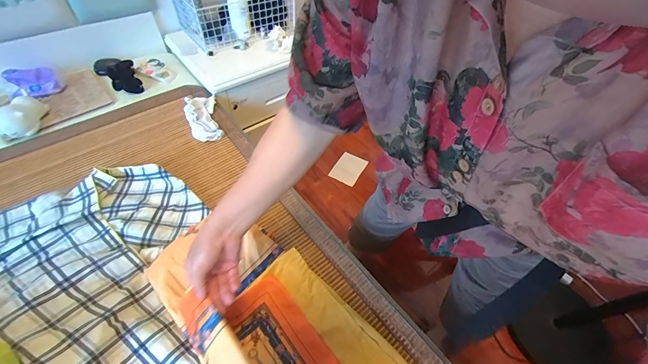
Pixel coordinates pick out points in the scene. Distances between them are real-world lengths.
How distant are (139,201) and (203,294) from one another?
413mm

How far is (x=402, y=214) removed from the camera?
1.622ft

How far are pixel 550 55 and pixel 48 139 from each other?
3.718 ft

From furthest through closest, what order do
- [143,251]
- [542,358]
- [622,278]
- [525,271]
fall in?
[542,358] > [143,251] > [525,271] > [622,278]

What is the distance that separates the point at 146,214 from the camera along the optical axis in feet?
2.238

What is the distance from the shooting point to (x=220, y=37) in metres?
1.042

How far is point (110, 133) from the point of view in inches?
33.90

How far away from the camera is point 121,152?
0.815m

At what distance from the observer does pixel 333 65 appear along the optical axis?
0.308 metres

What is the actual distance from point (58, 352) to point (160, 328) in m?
0.141

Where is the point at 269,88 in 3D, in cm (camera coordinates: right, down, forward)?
(-21.1, -35.9, 112.1)

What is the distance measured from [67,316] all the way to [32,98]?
754mm

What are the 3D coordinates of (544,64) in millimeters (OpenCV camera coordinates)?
(133, -71, 176)

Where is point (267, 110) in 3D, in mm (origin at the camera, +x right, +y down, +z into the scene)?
(-227, -290, 1173)

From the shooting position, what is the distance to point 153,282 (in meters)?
0.570

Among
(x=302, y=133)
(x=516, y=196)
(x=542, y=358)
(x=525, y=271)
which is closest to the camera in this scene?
(x=516, y=196)

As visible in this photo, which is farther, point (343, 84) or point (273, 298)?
point (273, 298)

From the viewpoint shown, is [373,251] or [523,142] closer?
[523,142]

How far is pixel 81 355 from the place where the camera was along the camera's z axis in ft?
1.521

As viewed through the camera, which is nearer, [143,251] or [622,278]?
[622,278]

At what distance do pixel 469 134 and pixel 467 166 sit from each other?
32mm

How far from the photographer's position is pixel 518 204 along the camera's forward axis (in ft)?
0.846

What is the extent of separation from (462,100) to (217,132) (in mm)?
764
